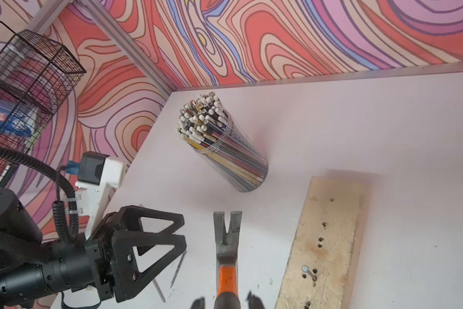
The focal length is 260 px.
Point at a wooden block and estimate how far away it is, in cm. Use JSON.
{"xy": [312, 305], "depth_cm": 32.8}
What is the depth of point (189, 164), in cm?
65.5
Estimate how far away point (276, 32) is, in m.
0.55
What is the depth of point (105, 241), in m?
0.28
